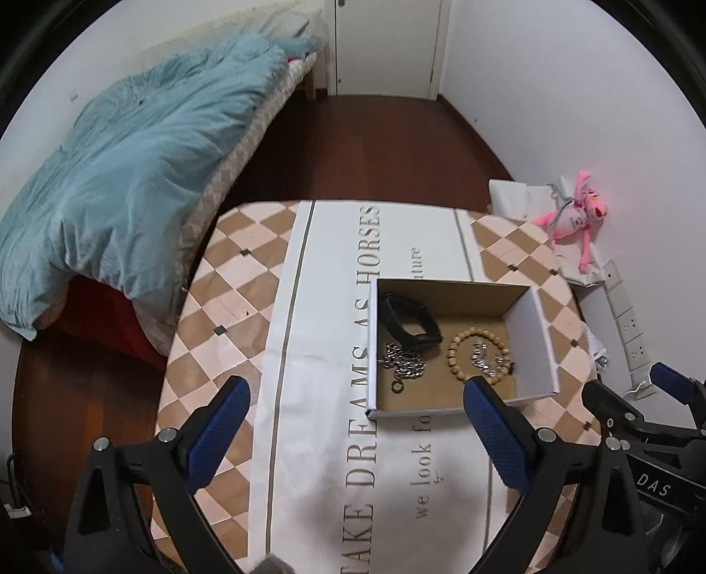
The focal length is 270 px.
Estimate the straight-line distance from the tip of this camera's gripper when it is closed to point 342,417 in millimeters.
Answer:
147

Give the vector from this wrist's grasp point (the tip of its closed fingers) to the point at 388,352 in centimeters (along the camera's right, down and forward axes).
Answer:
(3.5, 2.0, 14.9)

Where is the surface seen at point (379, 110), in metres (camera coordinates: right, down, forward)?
(0.180, -1.382, 1.617)

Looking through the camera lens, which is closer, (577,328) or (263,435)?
(263,435)

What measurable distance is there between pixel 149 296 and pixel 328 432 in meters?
0.30

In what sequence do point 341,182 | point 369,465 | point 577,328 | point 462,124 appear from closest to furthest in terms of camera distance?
point 369,465
point 577,328
point 341,182
point 462,124

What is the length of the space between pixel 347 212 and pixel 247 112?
0.45 m

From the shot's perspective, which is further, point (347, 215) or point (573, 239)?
point (573, 239)

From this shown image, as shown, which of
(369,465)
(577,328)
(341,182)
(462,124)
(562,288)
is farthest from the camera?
(462,124)

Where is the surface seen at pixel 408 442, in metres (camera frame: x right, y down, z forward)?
(0.053, 0.141, 0.239)

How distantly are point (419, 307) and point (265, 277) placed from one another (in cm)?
19.3

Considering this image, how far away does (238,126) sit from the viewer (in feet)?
1.62

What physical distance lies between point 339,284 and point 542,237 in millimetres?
366

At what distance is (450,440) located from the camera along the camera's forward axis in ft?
0.78

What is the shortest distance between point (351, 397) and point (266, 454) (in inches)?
4.18

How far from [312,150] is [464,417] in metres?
1.43

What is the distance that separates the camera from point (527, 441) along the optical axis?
6.2 centimetres

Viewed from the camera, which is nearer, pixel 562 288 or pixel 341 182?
pixel 562 288

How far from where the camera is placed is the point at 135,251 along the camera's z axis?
0.871 ft

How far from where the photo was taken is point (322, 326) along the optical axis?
0.30 meters

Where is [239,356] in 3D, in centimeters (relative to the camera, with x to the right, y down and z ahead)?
(-12.9, 6.3, 27.9)

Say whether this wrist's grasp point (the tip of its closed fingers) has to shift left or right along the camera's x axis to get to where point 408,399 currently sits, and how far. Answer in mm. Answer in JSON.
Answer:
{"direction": "right", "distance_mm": 55}

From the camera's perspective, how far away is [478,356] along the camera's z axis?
0.28m

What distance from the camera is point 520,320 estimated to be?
267 mm

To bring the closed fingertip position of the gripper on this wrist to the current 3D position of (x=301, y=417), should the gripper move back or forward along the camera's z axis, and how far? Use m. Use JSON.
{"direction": "forward", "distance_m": 0.120}

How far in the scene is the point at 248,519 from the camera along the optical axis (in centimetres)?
19.0

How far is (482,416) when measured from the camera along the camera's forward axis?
0.09 meters
